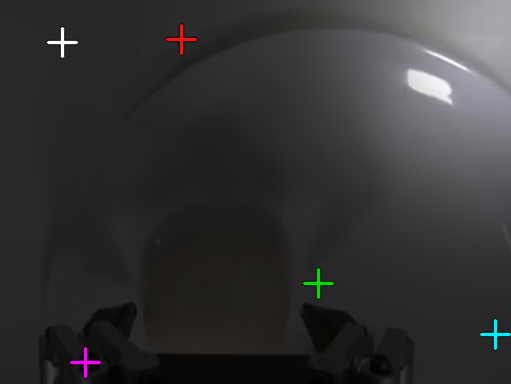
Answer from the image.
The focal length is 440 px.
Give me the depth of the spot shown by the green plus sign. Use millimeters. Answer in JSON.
{"result_mm": 262}
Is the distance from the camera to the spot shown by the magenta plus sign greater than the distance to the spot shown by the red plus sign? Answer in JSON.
{"result": false}
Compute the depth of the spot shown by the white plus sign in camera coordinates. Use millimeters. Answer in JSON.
{"result_mm": 243}
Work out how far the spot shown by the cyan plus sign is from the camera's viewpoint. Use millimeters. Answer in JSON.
{"result_mm": 281}
